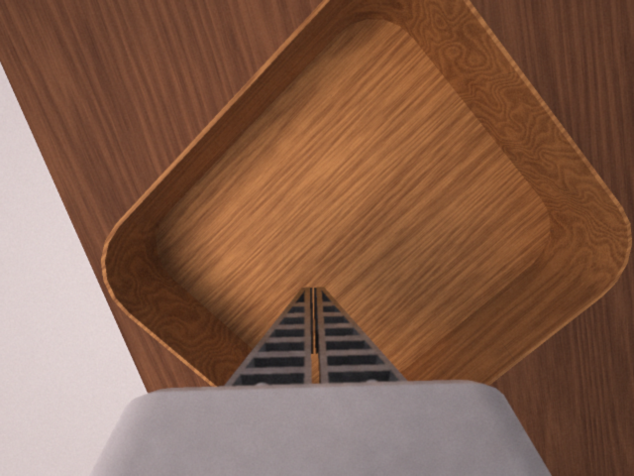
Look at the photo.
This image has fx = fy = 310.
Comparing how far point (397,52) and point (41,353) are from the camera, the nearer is point (397,52).
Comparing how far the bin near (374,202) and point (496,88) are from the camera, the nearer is point (496,88).
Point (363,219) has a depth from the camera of 9.1 inches.
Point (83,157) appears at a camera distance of 8.7 inches.
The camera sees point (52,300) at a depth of 9.6 inches.
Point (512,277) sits 9.6 inches from the camera.
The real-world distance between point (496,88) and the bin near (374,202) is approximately 3.9 inches.
